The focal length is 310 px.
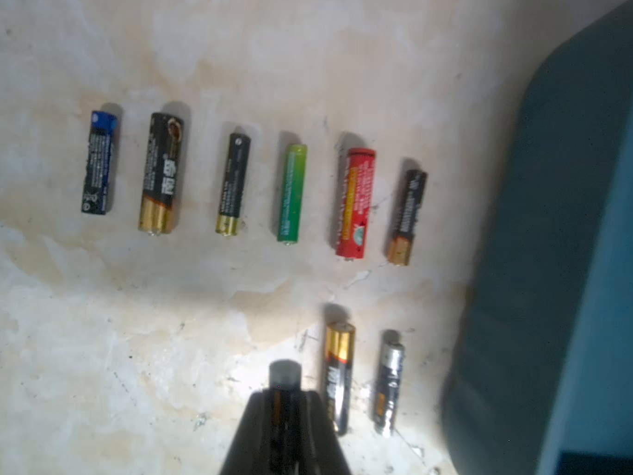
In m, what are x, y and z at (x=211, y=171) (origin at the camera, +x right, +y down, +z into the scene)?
(-0.050, -0.029, 0.143)

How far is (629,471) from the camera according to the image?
185 mm

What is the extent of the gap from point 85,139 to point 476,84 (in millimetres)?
190

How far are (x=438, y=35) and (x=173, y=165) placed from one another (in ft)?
0.461

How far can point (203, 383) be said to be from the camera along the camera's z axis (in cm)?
15.0

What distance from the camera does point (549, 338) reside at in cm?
11.4

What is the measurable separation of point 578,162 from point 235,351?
0.158m

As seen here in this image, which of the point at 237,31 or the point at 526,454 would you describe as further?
the point at 237,31

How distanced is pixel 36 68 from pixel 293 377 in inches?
6.53

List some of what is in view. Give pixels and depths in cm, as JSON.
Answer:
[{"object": "dark battery", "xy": [284, 373], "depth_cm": 10.3}, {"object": "storage box", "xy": [628, 263], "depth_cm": 17.9}]

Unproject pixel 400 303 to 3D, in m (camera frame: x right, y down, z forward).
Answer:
(0.042, 0.031, 0.164)

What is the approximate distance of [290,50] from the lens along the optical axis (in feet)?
0.476

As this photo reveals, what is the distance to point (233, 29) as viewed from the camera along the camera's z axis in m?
0.140

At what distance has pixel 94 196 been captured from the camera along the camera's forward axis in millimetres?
128

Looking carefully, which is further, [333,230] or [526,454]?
[333,230]

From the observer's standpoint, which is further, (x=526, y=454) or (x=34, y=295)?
(x=34, y=295)

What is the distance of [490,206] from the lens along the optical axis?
16.7 cm

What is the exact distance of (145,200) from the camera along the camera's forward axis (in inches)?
5.04
